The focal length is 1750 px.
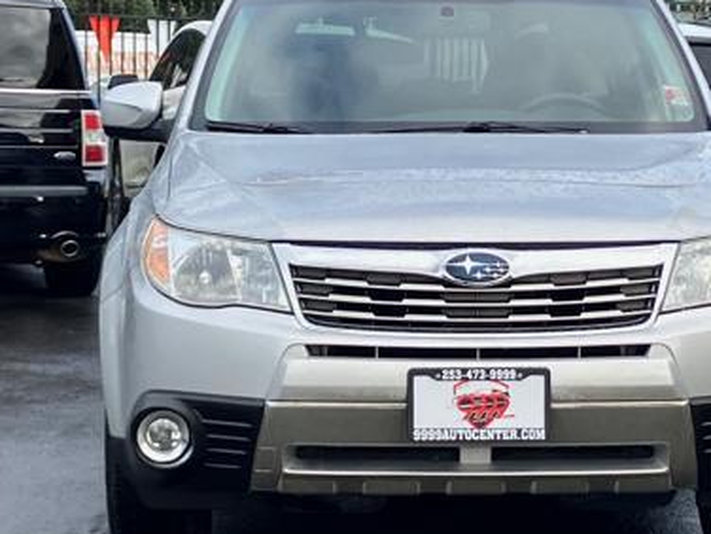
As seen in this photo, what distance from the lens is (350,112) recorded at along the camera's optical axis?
523 cm

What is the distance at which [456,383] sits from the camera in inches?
163

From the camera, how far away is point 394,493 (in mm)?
4219

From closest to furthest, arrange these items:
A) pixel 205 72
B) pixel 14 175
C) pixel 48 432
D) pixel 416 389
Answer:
pixel 416 389 → pixel 205 72 → pixel 48 432 → pixel 14 175

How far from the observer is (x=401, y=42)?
17.9ft

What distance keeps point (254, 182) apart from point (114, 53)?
2559 cm

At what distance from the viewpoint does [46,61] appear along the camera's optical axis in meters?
10.2

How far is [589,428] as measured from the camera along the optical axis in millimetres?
4142

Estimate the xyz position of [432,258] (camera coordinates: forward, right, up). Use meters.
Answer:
(4.20, 0.18, 0.02)

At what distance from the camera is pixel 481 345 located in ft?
13.7

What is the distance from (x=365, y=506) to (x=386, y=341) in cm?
66

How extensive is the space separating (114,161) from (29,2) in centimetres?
398

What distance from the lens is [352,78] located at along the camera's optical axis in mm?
5357

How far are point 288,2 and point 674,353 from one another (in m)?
2.11

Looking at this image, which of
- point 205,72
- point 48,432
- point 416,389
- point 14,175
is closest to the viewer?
point 416,389

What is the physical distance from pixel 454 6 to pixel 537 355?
1.79 metres

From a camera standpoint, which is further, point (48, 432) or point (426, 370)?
point (48, 432)

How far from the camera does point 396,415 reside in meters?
4.14

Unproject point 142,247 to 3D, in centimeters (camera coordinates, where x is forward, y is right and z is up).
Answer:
(455, -55, 5)

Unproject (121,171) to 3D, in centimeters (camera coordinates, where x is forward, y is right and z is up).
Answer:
(1421, -188, 77)

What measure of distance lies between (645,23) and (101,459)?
8.25 ft

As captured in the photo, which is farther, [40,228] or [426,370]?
[40,228]

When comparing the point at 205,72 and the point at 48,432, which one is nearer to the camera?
the point at 205,72
